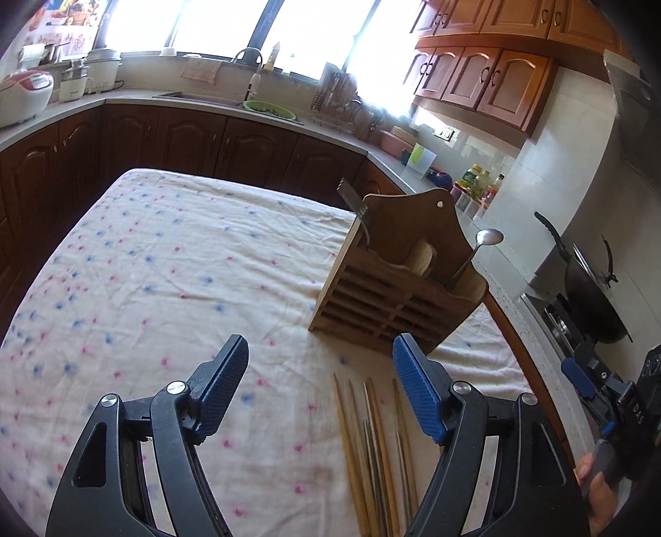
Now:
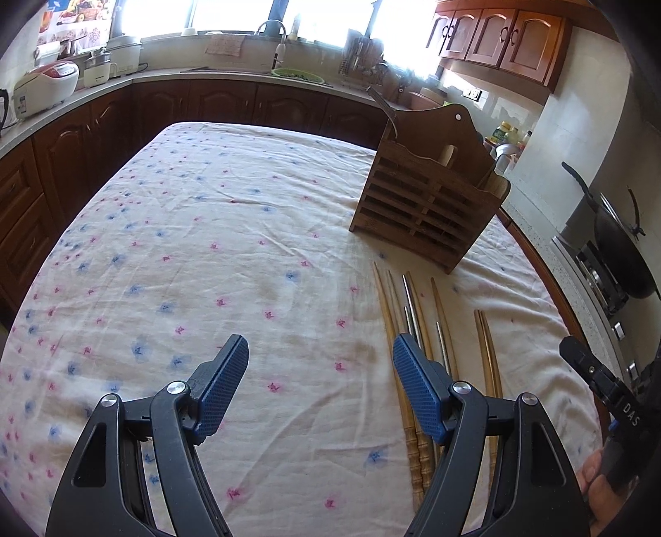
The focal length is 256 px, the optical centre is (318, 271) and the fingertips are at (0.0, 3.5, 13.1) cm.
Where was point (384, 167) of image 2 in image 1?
[351, 274]
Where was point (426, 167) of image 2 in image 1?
[398, 277]
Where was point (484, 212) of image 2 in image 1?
[456, 316]
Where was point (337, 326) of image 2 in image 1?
[294, 451]
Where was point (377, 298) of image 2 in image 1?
[335, 413]
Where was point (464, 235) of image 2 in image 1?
[433, 337]
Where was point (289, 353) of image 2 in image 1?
[250, 481]
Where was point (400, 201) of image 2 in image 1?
[366, 307]
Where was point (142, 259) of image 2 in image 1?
[94, 373]
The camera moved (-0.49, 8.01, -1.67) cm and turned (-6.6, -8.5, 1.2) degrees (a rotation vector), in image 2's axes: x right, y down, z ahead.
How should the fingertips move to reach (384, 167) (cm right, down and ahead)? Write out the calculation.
In image 1: (351, 274)
Lens distortion: too large to triangulate
Depth ≈ 23.3 cm
Right of the camera ≈ 6.6 cm
Down from the camera ≈ -10.4 cm
From the fingertips = (right, down, depth) - fingertips = (6.6, -10.4, 23.3) - (0.0, 3.5, 13.1) = (6.6, -13.9, 10.2) cm
Would closing now pinch that exact spot? no
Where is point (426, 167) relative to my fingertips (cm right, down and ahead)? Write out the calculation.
In image 1: (398, 277)
Lens distortion: too large to triangulate
Depth ≈ 21.8 cm
Right of the camera ≈ 10.5 cm
Down from the camera ≈ -10.1 cm
From the fingertips = (right, down, depth) - fingertips = (10.5, -10.1, 21.8) - (0.0, 3.5, 13.1) = (10.5, -13.6, 8.7) cm
Would closing now pinch that exact spot? no
